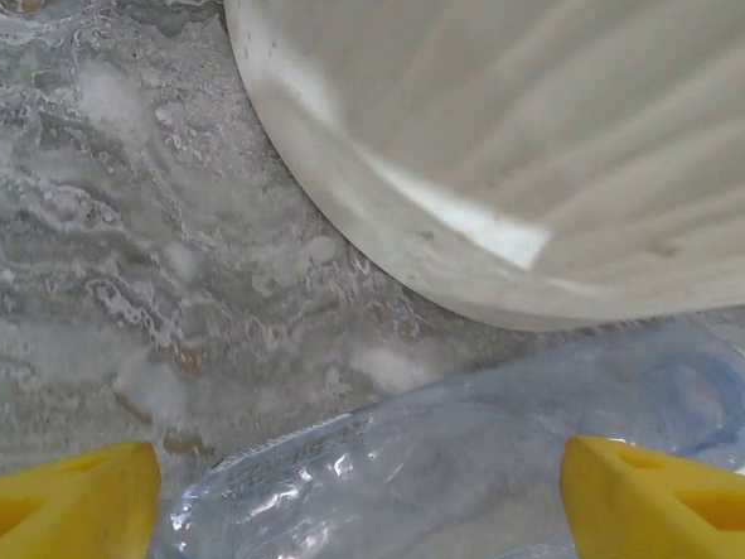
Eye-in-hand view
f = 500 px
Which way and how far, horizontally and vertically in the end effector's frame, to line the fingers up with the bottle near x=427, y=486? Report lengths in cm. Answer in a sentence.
The sideways and vertical offset from the gripper's axis to the bottle near x=427, y=486 is 2 cm to the right and 4 cm down.
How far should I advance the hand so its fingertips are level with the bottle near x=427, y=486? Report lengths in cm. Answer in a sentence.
Along where the gripper points, the separation between its tips and the bottle near x=427, y=486 is 3 cm.
